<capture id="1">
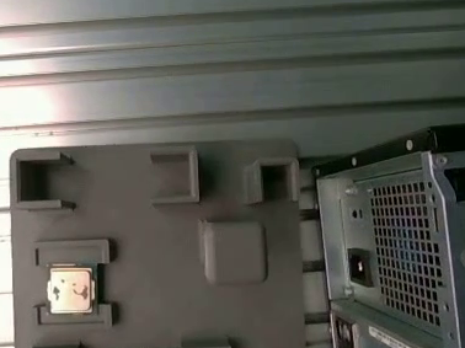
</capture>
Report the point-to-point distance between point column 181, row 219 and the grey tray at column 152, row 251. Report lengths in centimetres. 3.3 centimetres
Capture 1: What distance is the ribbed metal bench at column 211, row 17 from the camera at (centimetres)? 39.0 centimetres
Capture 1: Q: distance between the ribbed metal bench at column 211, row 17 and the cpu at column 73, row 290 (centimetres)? 23.5 centimetres
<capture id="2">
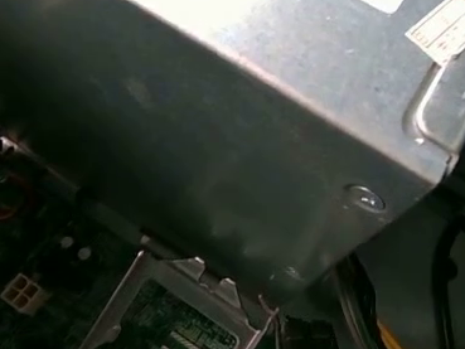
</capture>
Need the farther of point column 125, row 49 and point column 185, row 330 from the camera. Point column 185, row 330
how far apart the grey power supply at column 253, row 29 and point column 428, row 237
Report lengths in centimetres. 17.7 centimetres
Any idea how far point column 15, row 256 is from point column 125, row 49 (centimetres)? 13.9 centimetres
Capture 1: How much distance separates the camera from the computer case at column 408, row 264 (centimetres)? 28.3 centimetres
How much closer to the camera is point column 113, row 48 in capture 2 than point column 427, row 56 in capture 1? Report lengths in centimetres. 33.0 centimetres
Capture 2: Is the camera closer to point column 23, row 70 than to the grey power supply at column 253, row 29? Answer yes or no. No
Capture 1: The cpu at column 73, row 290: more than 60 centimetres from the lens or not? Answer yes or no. No
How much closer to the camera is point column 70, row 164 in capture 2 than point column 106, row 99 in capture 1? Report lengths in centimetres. 18.6 centimetres
